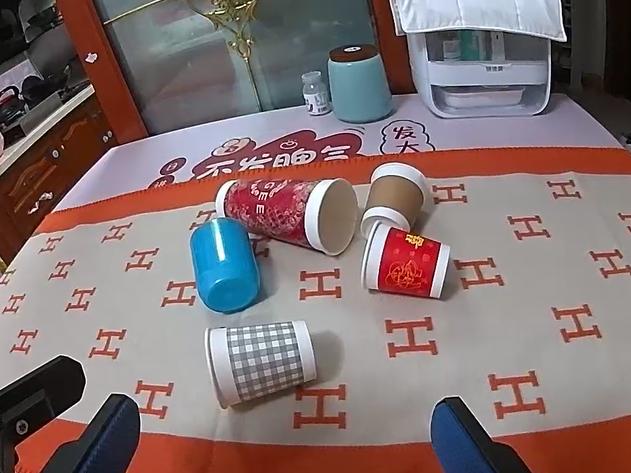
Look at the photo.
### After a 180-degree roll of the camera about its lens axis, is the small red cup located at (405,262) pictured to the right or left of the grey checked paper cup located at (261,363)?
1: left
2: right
1

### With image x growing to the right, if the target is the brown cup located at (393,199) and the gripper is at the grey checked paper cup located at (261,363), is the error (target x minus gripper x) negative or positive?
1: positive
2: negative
1

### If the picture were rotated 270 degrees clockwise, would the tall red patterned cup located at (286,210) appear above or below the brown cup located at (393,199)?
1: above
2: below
2

